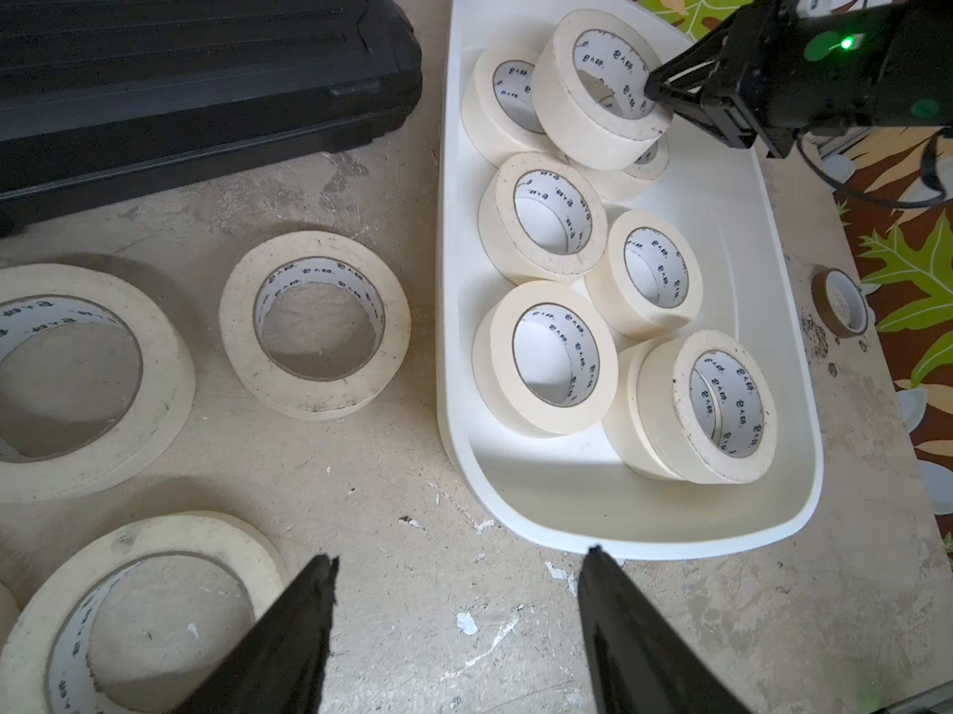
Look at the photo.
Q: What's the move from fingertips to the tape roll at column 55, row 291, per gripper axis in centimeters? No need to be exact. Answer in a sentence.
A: To touch the tape roll at column 55, row 291, the robot must shift its gripper 22 centimetres to the left, 2 centimetres up and 14 centimetres forward.
